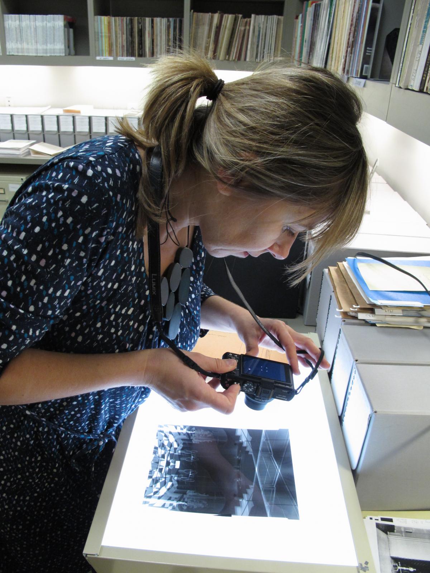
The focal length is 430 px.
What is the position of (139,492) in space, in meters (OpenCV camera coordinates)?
(-0.14, 0.39, 0.83)

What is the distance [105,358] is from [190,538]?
0.35m

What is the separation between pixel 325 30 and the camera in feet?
6.72

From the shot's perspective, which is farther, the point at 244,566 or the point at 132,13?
the point at 132,13

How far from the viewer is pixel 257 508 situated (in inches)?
31.8

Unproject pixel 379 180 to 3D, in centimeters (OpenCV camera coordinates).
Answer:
(90, -58, 236)

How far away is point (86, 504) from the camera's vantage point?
0.91 metres

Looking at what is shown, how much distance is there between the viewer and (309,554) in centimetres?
72

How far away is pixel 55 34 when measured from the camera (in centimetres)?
290

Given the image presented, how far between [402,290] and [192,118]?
2.19 ft

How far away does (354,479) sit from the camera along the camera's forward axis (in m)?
0.83

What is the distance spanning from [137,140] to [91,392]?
0.45m

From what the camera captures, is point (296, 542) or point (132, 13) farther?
point (132, 13)

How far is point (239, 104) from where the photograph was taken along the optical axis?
2.18 ft

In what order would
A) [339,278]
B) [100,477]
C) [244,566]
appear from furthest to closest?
1. [339,278]
2. [100,477]
3. [244,566]

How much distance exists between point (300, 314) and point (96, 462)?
4.01 ft

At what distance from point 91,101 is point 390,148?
2.31m

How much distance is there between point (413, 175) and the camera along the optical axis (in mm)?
1995

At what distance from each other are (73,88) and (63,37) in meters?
0.53

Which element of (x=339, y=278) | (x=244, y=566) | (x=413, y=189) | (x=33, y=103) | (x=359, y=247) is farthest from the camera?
(x=33, y=103)

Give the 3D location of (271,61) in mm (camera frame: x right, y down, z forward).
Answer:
(99, -397, 763)

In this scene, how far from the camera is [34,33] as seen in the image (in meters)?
2.90

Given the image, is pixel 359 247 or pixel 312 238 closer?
pixel 312 238
